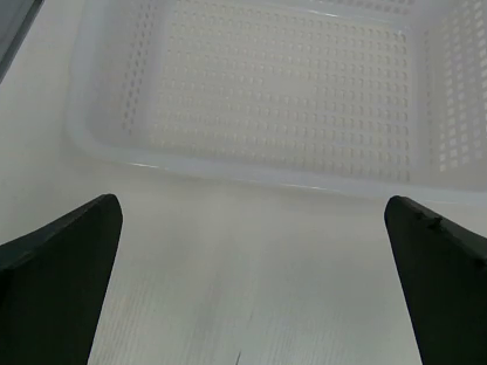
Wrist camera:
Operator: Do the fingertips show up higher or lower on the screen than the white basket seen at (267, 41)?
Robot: lower
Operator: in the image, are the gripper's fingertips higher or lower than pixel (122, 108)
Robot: lower
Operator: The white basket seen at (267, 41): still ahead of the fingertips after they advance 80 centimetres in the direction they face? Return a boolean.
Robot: false
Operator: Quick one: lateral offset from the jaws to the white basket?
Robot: right by 0.5 centimetres
